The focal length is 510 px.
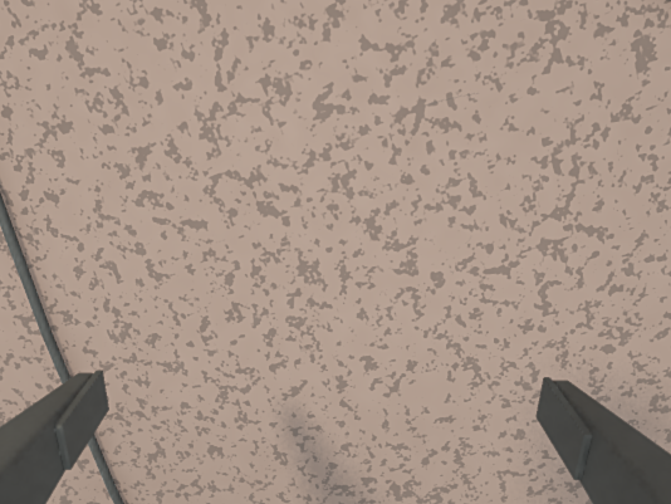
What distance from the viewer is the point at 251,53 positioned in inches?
6.03

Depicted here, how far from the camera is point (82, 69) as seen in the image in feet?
0.506

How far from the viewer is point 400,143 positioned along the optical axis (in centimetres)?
16.2

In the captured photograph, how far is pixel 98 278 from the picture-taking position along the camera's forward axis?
0.578 feet

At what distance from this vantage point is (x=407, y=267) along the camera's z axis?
0.175 m

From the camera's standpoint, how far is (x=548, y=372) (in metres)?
0.188

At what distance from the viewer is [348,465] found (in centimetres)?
20.2

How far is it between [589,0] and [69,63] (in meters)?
0.152

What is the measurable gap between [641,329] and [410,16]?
0.429 feet

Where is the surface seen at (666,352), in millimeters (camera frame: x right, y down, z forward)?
(116, 35, 185)

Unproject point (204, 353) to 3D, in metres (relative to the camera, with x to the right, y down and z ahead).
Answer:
(-0.048, 0.038, 0.186)

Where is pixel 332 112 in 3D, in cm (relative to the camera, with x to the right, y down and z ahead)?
(-0.1, -4.3, 15.9)

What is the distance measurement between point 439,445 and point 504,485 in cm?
3.3

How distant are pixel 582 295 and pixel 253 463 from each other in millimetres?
138

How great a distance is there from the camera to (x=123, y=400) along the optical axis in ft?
0.632

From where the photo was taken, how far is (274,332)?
183 millimetres
